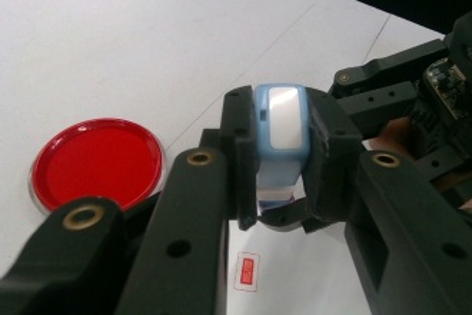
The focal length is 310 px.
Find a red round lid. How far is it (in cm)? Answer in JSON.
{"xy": [99, 161], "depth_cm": 19.9}
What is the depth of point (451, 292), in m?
0.045
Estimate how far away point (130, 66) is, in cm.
27.4
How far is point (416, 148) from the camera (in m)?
0.170
